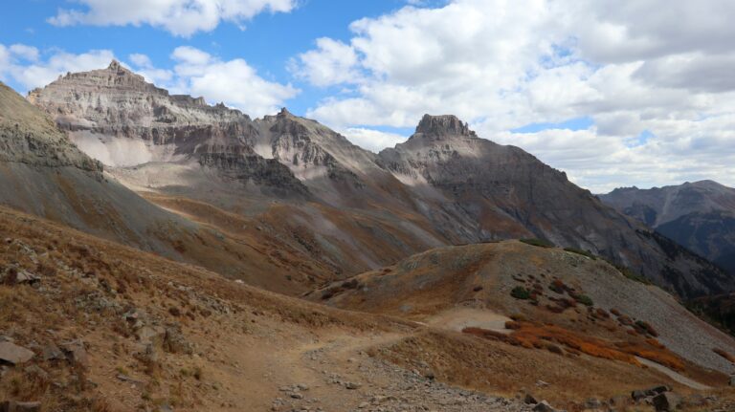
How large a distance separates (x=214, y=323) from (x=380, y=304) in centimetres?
3553

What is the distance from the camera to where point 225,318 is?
84.0 ft

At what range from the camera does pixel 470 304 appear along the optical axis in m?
52.8

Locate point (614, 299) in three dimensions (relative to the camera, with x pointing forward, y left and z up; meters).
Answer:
(60.94, -30.44, -11.54)

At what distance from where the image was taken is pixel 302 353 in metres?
25.4

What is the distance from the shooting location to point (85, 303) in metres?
17.4

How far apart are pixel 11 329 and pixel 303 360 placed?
13066 millimetres

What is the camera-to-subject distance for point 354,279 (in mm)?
68000

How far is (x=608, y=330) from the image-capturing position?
5344 centimetres

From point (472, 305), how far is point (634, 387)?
20.7m

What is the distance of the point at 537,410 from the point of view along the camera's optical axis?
17047 millimetres

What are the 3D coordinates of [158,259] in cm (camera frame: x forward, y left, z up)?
(3841, 1622, -416)

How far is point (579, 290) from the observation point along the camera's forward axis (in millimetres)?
60719

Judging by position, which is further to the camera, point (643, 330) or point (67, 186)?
point (67, 186)

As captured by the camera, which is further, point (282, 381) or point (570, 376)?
point (570, 376)

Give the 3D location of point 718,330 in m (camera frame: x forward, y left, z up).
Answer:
(67.00, -47.45, -16.83)

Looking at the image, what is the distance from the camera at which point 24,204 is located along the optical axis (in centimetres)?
6456

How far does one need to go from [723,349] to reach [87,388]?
68053 mm

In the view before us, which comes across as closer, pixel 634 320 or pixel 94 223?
pixel 634 320

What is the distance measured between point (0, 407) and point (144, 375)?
4759 mm

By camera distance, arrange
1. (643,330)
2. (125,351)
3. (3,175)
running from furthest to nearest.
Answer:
(3,175) → (643,330) → (125,351)

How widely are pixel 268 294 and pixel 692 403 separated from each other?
89.9ft

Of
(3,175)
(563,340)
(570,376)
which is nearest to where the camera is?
(570,376)
